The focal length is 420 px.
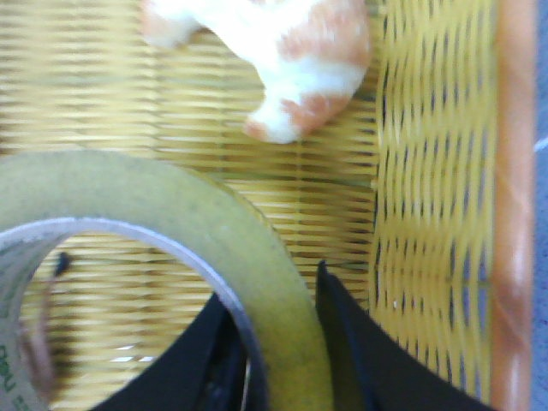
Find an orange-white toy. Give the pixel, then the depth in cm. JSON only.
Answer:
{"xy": [274, 51], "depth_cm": 16.6}

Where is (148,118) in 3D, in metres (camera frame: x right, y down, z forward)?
(-0.059, -0.037, 0.203)

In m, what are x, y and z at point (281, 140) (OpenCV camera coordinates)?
(0.004, -0.023, 0.181)

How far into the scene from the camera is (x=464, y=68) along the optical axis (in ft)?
0.529

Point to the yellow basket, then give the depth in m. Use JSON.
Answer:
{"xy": [437, 215], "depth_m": 0.171}

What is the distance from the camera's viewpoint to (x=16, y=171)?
0.279 ft

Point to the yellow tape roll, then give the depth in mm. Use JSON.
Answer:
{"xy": [215, 232], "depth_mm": 88}

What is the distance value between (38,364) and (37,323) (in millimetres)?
17

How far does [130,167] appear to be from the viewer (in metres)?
0.087

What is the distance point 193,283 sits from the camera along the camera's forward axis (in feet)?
0.663

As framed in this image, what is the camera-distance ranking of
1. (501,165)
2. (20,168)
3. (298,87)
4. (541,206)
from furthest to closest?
(541,206) > (298,87) > (501,165) > (20,168)

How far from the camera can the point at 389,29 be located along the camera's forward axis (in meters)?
0.199

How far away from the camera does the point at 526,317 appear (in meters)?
0.143

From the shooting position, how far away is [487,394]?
0.487ft

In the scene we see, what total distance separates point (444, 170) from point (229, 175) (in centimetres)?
9.6

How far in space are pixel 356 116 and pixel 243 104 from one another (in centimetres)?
5.5

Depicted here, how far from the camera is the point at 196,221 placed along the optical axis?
87 millimetres

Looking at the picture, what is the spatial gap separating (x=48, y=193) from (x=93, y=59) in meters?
0.138

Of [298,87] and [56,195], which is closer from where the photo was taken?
[56,195]

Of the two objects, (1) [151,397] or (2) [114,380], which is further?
(2) [114,380]
